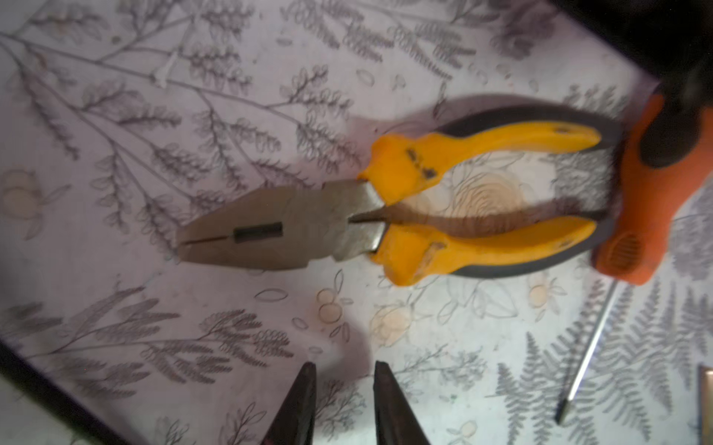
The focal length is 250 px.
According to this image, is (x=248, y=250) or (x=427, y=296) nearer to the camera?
(x=248, y=250)

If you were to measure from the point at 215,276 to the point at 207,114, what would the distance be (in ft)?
0.166

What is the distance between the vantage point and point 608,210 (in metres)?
0.119

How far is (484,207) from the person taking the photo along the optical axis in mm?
105

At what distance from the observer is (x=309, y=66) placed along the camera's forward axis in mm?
86

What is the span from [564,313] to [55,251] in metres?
0.204

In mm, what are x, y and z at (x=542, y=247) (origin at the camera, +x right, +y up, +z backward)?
(74, -5, -94)

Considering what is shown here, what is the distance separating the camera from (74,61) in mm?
73

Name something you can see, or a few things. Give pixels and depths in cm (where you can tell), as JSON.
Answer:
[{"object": "yellow-handled steel pliers", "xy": [328, 221], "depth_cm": 7.7}, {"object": "orange-handled screwdriver", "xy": [648, 215]}]

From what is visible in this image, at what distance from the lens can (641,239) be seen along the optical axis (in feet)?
0.342

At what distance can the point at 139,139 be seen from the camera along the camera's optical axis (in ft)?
0.257

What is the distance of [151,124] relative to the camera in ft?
0.257

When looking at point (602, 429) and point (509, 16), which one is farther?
point (602, 429)

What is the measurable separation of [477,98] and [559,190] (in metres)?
0.056

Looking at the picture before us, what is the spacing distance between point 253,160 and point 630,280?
0.162 metres

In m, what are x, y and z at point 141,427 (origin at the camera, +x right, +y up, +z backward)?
(-0.073, -0.065, -0.088)

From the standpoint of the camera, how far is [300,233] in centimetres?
7.5

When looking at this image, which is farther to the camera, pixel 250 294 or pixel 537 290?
pixel 537 290
